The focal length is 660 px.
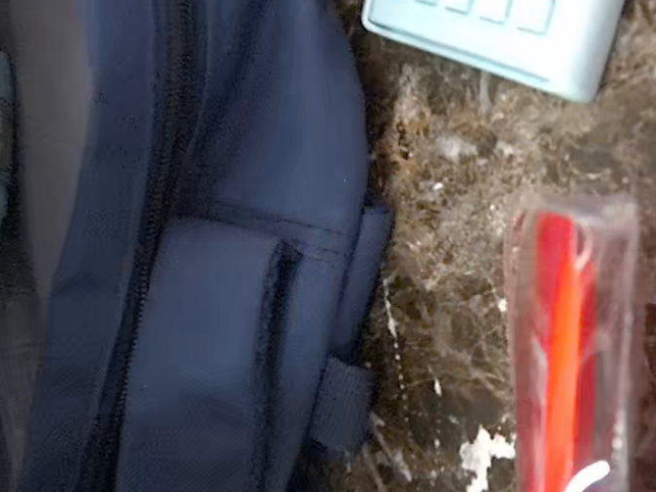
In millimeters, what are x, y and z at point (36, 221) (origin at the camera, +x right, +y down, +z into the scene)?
(-98, -7, 289)

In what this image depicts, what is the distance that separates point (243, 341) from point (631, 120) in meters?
0.12

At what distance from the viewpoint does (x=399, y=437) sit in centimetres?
20.4

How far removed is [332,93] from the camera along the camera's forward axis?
0.683 ft

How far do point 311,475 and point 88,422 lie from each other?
0.07 meters

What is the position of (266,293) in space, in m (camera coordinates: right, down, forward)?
(-0.015, 0.013, 0.199)

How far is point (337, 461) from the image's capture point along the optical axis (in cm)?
23.2

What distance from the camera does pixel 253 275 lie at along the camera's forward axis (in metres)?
0.20

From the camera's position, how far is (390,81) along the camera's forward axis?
214 mm

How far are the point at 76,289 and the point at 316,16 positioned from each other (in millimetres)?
98

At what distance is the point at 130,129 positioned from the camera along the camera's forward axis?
0.20 metres

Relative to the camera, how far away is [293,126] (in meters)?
0.21

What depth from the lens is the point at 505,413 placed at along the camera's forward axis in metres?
0.17

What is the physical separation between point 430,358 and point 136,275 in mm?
82
